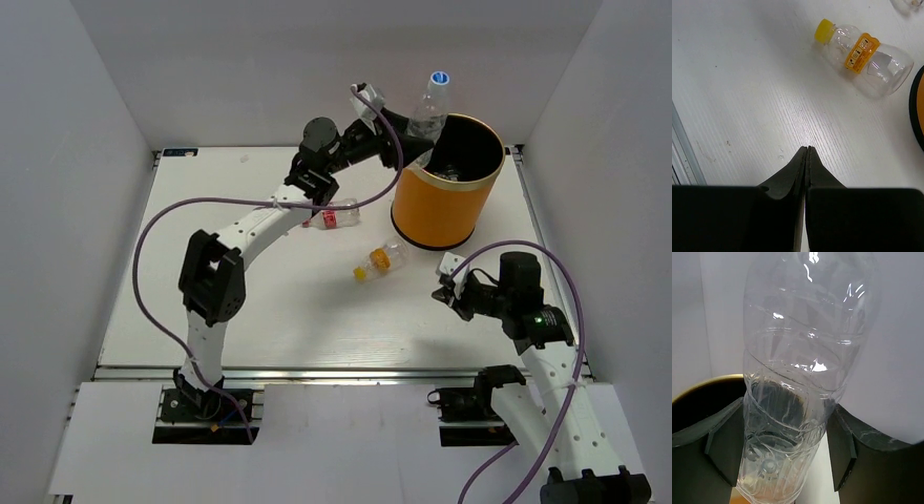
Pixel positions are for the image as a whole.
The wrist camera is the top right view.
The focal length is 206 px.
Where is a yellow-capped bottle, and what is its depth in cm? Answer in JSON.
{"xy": [866, 57], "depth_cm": 28.1}
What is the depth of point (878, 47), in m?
0.28
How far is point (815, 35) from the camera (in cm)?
30.5
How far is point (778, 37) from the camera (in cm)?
31.2
